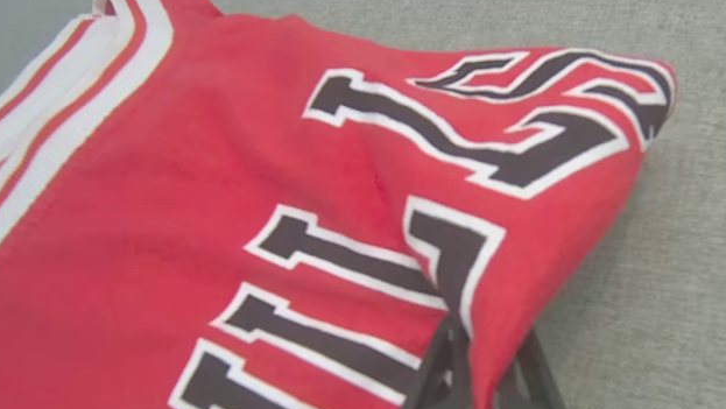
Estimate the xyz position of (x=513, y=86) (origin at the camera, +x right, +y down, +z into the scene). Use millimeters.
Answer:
(32, -25, 123)

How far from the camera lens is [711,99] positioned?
0.147 m

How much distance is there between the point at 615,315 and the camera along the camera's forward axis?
0.116 meters

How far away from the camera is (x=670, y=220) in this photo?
0.127 m

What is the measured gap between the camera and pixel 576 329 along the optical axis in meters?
0.117

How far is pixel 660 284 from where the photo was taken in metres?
0.117

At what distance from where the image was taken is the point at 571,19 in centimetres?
18.8

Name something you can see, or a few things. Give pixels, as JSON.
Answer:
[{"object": "red fabric", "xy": [79, 274]}]

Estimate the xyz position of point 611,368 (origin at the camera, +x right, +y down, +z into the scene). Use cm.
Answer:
(5.0, 3.3, 10.9)

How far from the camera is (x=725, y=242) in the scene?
0.118 m

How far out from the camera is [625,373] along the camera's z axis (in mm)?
107

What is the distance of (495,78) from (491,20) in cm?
8.1
